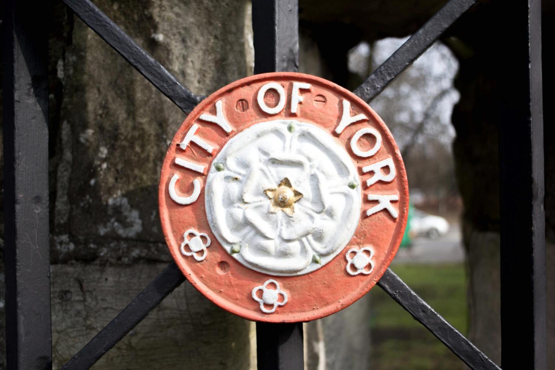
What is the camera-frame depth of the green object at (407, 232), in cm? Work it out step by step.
Edge pixels: (411, 205), (401, 248)
True size across the line of sight: about 29.6 cm
Apparent size = sqrt((411 - 401)^2 + (248 - 205)^2) = 44 px
Focal length: about 920 px
Distance = focal length * true size / apparent size = 920 * 29.6 / 44 = 618.9 cm
